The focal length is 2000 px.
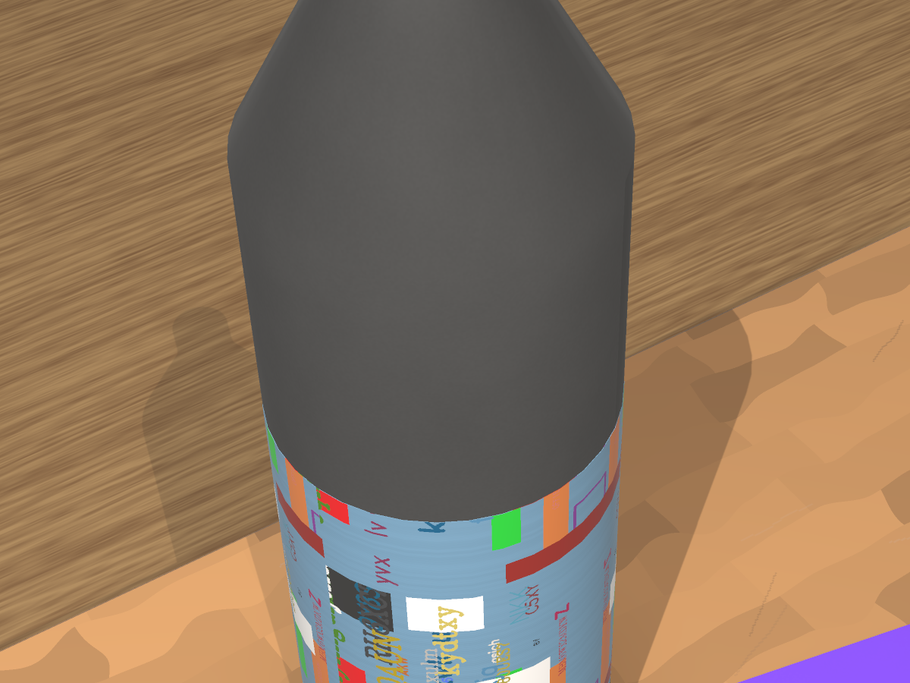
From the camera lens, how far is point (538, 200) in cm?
40.2

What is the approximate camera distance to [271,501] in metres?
1.604

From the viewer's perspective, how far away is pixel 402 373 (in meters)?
0.422

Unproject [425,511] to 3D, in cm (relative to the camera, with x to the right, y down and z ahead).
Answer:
(-0.7, 3.9, 45.4)

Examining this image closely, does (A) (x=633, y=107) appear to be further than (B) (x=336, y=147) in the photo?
Yes

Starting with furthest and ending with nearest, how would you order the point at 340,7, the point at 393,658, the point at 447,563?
the point at 393,658 → the point at 447,563 → the point at 340,7

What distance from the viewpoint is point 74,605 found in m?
1.537

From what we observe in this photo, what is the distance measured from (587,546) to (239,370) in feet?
4.056

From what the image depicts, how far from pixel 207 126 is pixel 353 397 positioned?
60.44 inches

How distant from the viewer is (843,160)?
1873 mm

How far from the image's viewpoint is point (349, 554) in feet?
1.556

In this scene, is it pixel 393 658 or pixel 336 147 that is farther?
pixel 393 658

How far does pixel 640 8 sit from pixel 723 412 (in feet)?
4.633

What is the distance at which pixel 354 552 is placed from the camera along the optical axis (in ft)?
1.551

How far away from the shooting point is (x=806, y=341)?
0.709 metres

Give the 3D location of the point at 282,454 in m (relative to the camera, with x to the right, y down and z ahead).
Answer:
(-0.041, 0.027, 0.472)

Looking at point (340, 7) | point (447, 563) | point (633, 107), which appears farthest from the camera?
point (633, 107)

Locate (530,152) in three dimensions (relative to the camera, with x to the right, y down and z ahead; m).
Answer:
(0.015, -0.038, 0.399)

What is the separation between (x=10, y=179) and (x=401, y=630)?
147.6cm

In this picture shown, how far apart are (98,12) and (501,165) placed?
1742mm

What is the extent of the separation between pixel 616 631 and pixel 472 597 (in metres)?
0.157

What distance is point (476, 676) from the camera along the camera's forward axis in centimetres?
50.0
